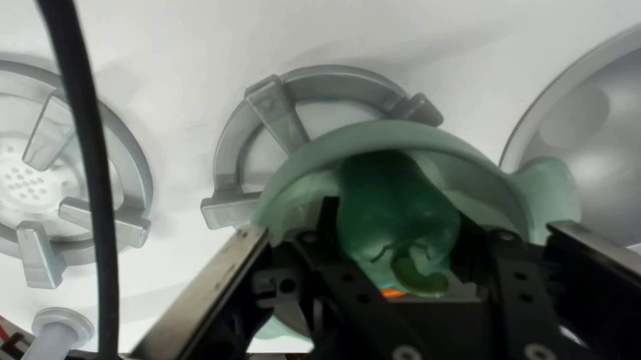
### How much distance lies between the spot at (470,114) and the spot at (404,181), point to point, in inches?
about 3.6 in

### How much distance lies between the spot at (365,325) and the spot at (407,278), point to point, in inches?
about 2.0 in

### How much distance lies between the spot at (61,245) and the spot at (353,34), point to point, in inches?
about 8.8 in

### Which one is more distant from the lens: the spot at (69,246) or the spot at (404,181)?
the spot at (69,246)

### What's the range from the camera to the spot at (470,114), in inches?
about 8.0 in

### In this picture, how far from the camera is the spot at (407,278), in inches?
about 4.9 in

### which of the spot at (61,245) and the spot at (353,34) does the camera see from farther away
the spot at (61,245)

